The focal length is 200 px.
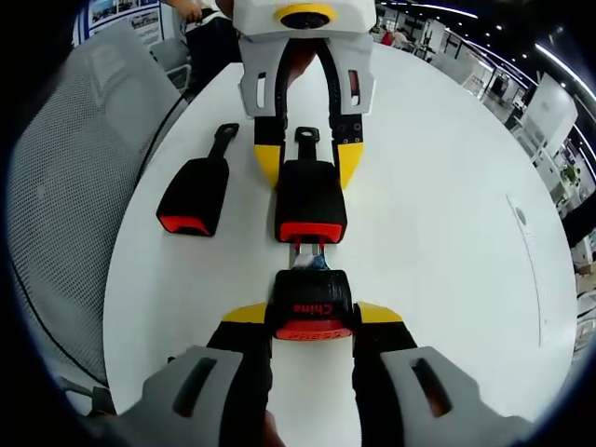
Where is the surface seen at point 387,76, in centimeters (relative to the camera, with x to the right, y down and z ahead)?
(22.8, -40.4, 39.7)

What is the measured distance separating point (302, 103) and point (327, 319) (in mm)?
295

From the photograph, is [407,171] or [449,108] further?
[449,108]

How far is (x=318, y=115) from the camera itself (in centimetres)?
25.5

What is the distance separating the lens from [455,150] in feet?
0.88

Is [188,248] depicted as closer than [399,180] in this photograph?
Yes

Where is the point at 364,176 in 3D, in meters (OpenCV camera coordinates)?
(0.065, -0.051, 0.203)

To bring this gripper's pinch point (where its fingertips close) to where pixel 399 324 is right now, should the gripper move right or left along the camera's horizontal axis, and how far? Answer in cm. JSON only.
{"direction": "right", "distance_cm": 4.1}

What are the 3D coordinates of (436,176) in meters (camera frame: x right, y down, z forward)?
(0.180, -0.065, 0.222)

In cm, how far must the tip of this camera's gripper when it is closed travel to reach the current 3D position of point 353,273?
4.7

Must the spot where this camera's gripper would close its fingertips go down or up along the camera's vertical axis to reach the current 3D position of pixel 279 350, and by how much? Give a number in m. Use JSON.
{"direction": "down", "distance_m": 0.026}

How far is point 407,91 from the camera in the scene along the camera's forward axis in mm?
355

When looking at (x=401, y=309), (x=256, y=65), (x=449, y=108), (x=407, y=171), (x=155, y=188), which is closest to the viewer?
(x=256, y=65)

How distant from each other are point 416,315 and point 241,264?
0.15 meters

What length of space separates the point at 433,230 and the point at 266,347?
190 mm

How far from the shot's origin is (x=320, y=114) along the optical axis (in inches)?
10.14

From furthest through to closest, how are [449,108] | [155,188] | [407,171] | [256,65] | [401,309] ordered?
[449,108] → [407,171] → [155,188] → [401,309] → [256,65]

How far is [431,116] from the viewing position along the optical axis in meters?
0.31

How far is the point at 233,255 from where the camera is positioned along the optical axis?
5.80 inches

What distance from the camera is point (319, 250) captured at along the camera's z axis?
0.476 feet

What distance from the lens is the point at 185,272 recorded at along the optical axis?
135mm

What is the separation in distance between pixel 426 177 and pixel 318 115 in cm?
17.3

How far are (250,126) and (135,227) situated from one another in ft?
0.62

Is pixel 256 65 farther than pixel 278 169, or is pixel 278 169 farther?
pixel 278 169

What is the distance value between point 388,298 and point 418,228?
81 mm

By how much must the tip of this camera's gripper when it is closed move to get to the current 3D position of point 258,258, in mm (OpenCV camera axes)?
(-40, -35, 23)

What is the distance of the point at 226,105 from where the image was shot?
26.3cm
